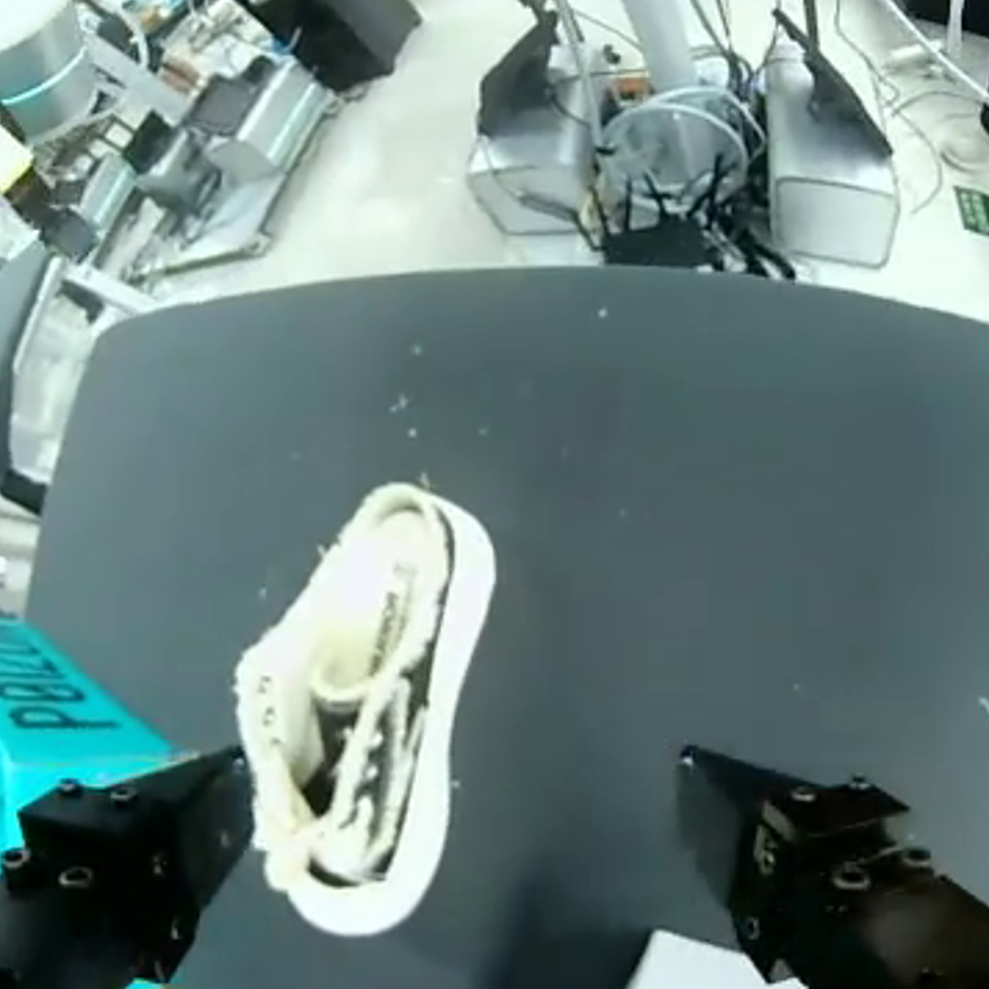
What horizontal direction, left or right, takes the teal box at (15, 721) to the shoe at (347, 691) in this picture? -> right
Based on the photo, is the shoe at (347, 691) narrow enough to grip with fingers that open to 20 cm? Return a boolean. -> true
